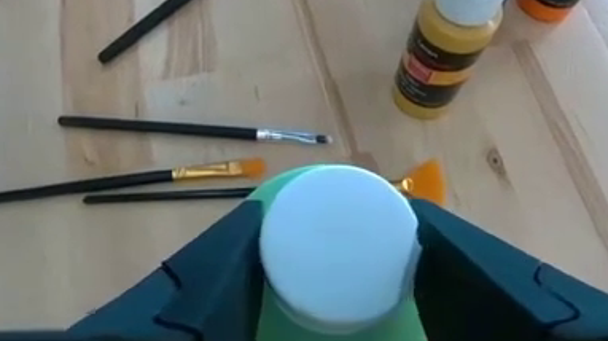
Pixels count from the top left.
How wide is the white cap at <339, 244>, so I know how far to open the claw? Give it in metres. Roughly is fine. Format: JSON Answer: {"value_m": 0.03}
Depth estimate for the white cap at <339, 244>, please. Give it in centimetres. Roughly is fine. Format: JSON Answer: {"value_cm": 9}
